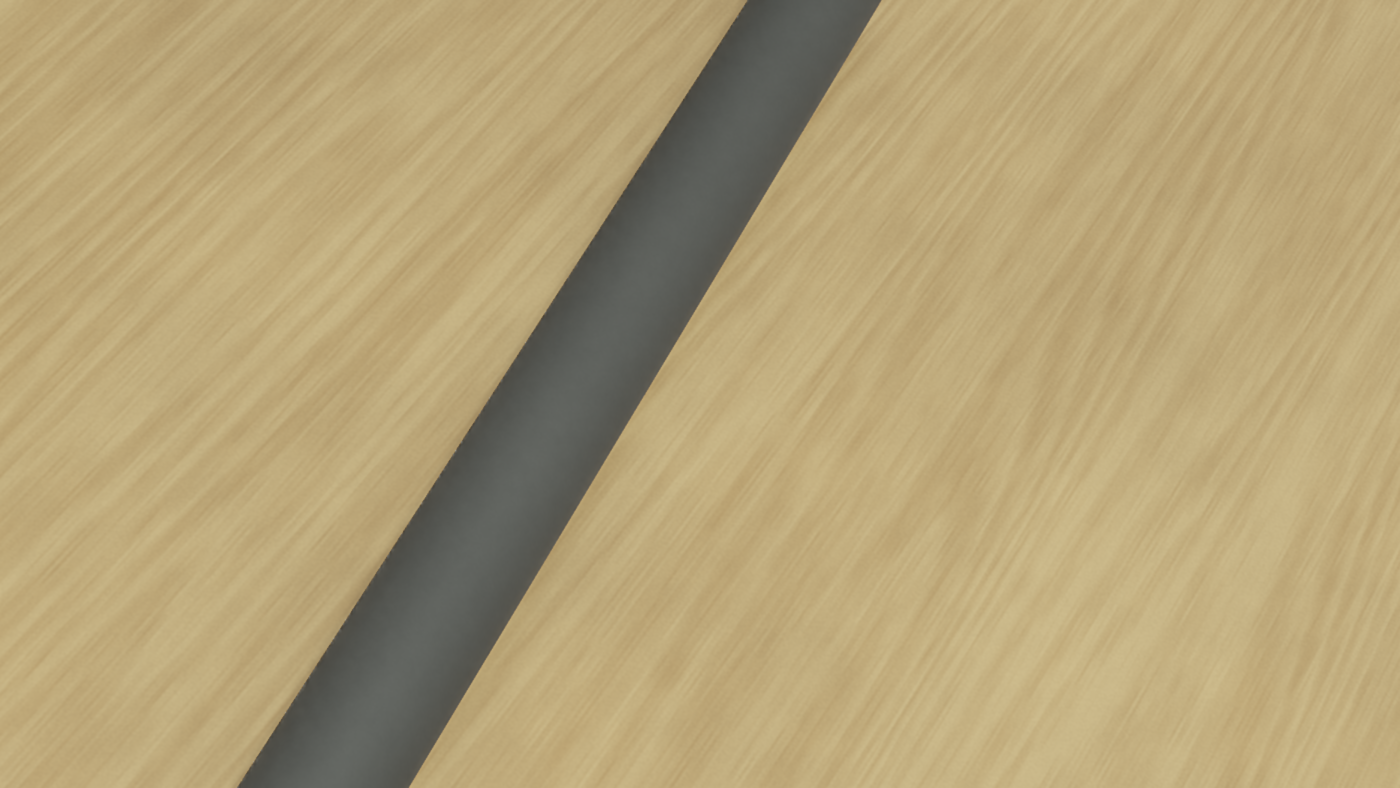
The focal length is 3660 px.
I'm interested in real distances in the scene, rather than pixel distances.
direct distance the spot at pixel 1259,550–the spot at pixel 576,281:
15.6cm
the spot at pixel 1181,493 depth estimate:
75.8cm
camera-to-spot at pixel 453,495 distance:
66.2cm
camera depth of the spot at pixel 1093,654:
72.1cm
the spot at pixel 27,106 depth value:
72.0cm
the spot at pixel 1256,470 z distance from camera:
77.0cm
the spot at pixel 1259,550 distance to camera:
75.5cm
